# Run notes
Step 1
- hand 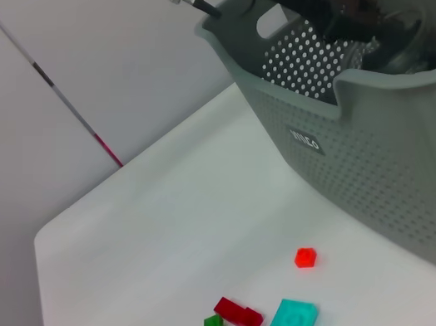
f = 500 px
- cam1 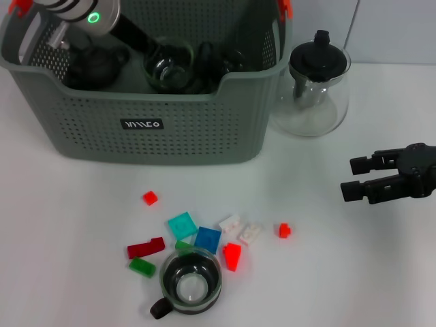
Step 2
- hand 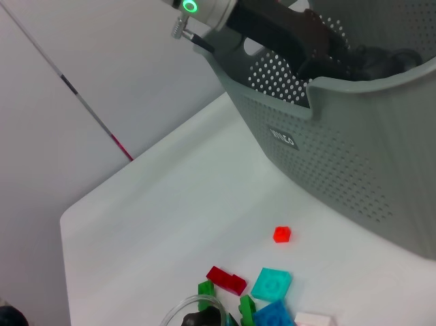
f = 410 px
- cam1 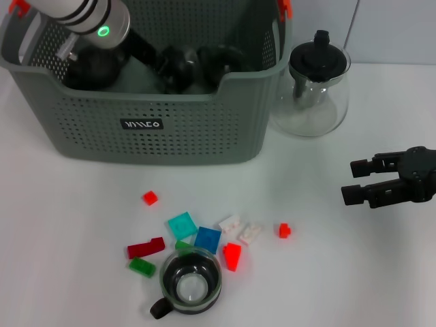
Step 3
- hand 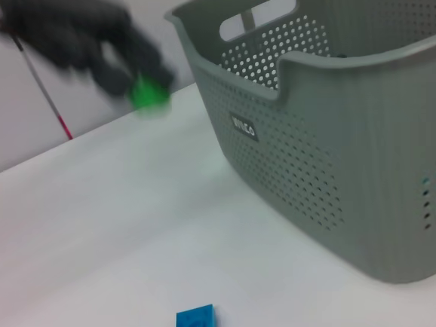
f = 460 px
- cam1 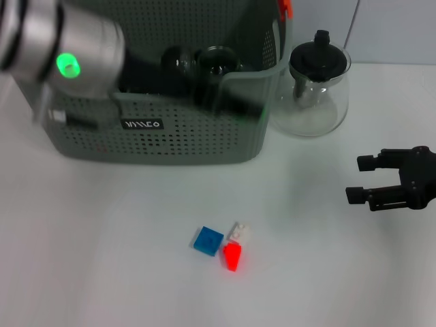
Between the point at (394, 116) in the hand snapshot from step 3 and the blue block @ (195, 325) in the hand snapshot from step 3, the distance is 22.6 cm.
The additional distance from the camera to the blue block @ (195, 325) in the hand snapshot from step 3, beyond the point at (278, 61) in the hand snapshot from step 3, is 8.5 cm.
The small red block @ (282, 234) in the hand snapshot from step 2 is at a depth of 46.0 cm.
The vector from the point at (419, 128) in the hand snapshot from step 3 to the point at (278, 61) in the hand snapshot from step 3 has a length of 9.3 cm.
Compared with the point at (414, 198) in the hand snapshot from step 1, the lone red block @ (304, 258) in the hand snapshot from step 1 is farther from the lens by 13.3 cm.
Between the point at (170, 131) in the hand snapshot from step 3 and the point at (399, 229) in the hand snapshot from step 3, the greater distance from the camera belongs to the point at (170, 131) in the hand snapshot from step 3.
